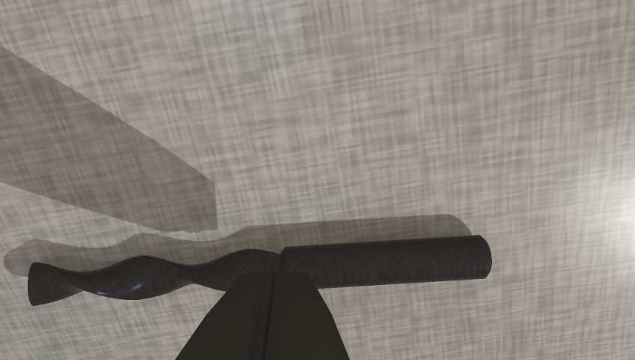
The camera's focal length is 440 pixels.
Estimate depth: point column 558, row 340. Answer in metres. I'd say 0.154 m.
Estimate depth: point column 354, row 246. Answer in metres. 0.129 m from the camera.
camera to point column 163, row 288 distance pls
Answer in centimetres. Point column 163, row 288 sits about 13.1 cm away.
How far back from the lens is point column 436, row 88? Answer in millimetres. About 119 mm from the camera.
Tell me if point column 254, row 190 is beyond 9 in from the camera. no
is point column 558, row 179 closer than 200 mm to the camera yes
